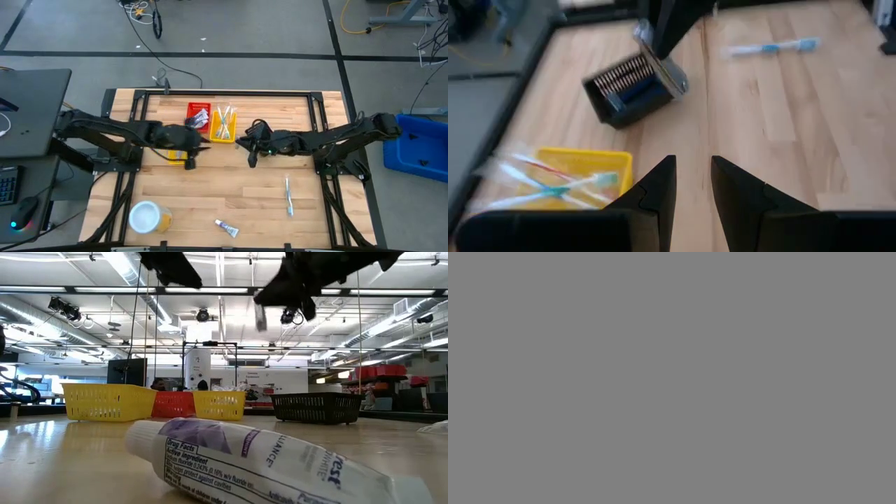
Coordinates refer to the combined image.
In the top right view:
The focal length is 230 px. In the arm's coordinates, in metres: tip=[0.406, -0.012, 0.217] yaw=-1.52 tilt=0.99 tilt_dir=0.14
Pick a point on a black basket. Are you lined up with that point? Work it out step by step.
Black basket: pixel (626, 98)
Going straight down, the gripper lands at: (707, 246)
Offset right in the image ≈ -0.126 m
Offset up in the image ≈ 0.246 m
Image right, in the arm's axes = (cos(yaw), sin(yaw)) = (cos(-1.52), sin(-1.52)) = (0.051, -0.999)
Image up, in the arm's axes = (-sin(yaw), cos(yaw)) = (0.999, 0.051)
Move = offset right * image right + offset up * image up = -0.126 * (0.051, -0.999) + 0.246 * (0.999, 0.051) = (0.239, 0.138) m
Target = tip + move = (0.406, -0.012) + (0.239, 0.138) = (0.645, 0.126) m
Length of the move = sqrt(0.239^2 + 0.138^2) = 0.276 m
Lined up (within 0.02 m)? 0.276 >= 0.02, so no
